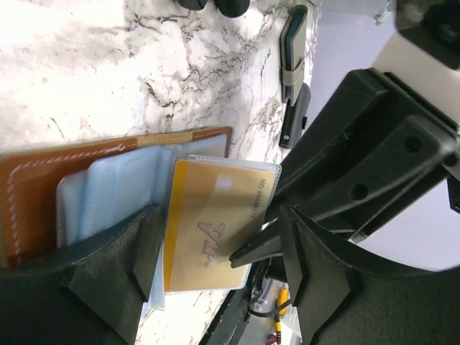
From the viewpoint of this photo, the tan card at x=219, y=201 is 149 millimeters away.
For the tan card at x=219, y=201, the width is 49 millimeters.
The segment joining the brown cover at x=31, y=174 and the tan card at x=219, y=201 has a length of 86 millimeters.
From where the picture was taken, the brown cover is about 84 millimeters away.
